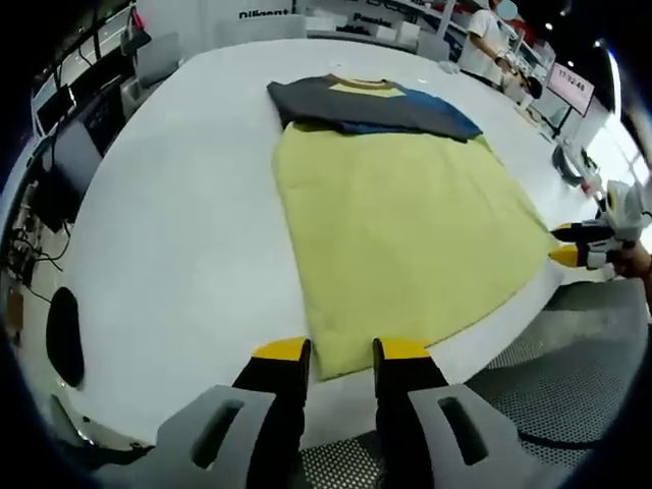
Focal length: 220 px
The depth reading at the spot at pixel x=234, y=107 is 24.2cm.
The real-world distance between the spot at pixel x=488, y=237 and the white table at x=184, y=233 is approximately 28.1cm.
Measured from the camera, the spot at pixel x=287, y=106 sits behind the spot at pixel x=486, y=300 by 8.5cm.
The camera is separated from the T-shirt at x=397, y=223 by 17.1cm.
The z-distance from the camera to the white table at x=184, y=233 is 14.5cm.
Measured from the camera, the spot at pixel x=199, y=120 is 22.2cm away.
